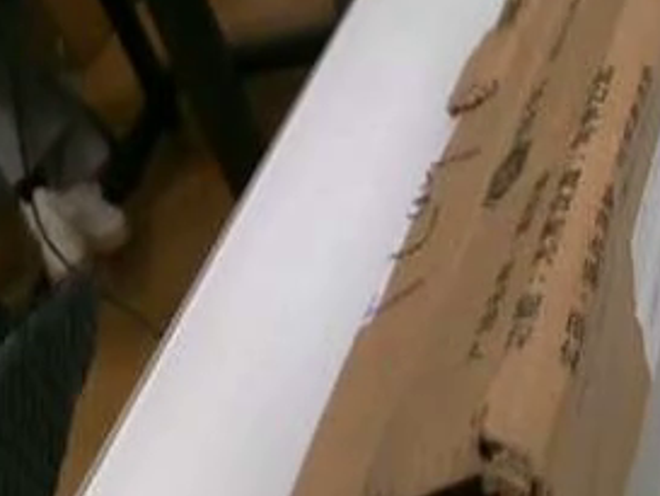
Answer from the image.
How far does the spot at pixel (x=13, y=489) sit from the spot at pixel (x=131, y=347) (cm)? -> 165.9 centimeters
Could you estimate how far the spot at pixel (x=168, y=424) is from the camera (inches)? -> 9.8 inches
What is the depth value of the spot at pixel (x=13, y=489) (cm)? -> 9.4 centimeters
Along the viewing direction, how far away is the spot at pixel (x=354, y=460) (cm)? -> 19.2 centimeters
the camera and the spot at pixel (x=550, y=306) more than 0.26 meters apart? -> No
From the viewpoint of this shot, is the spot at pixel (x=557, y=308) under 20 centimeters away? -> Yes
